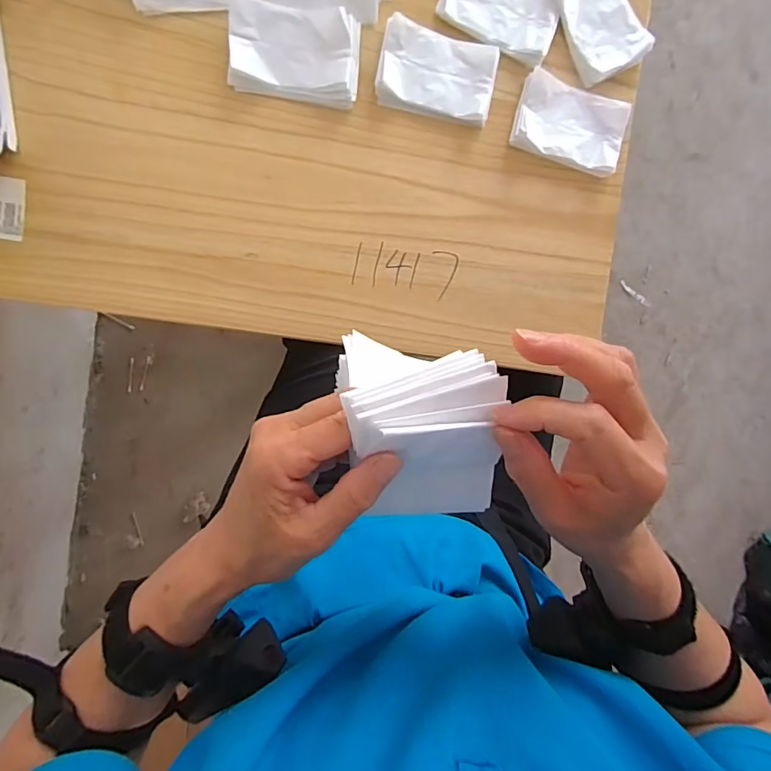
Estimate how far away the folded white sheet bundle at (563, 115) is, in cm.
56.5
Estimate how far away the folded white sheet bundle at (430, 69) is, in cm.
54.0
